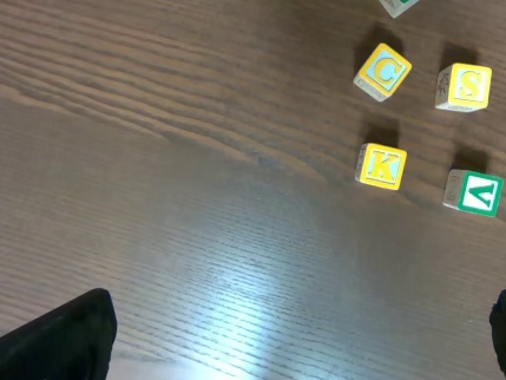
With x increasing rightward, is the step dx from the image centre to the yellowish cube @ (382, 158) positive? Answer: Yes
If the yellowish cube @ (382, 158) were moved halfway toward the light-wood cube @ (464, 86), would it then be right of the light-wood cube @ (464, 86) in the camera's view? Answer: No
